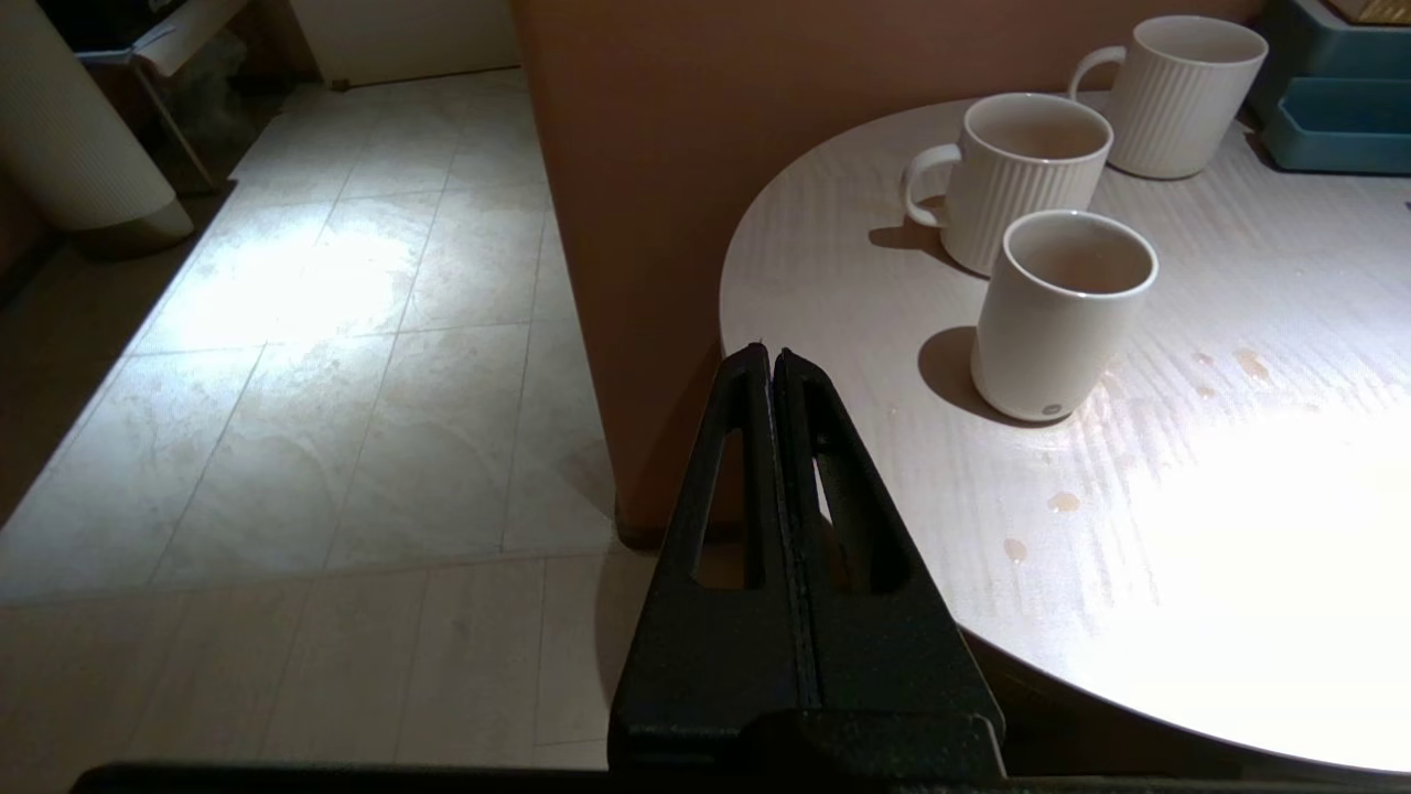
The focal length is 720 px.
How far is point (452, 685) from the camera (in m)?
1.03
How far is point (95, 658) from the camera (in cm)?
108.6
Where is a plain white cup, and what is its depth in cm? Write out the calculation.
Location: (1075, 271)
Edge pixels: (997, 409), (1101, 216)
Size in the image = sqrt((1101 - 997)^2 + (409 - 216)^2) = 219 px
Physical size: about 11.6 cm
Depth = focal length * physical size / size in the image = 720 * 11.6 / 219 = 38.1 cm
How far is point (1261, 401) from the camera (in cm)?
41.6
